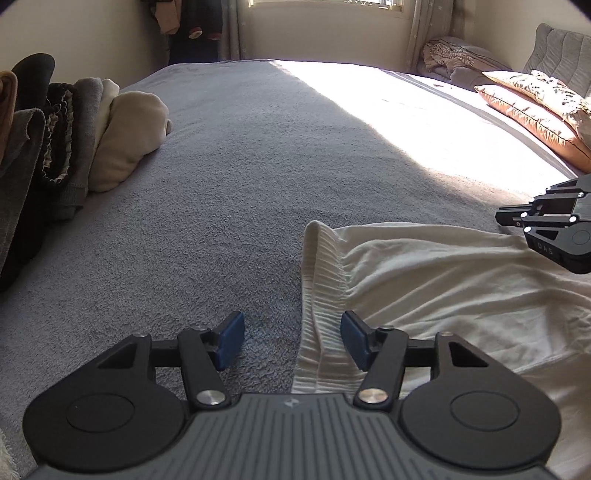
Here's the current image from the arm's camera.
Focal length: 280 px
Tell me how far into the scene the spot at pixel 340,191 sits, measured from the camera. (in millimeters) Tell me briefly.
Its depth is about 264 millimetres.
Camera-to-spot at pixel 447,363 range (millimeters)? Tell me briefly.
68 millimetres from the camera.
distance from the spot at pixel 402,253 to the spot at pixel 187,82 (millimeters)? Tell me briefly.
Best guess: 955 millimetres.
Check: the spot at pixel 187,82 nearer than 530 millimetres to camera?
no
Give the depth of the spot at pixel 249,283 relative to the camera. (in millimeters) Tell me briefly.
Maybe 184 millimetres.
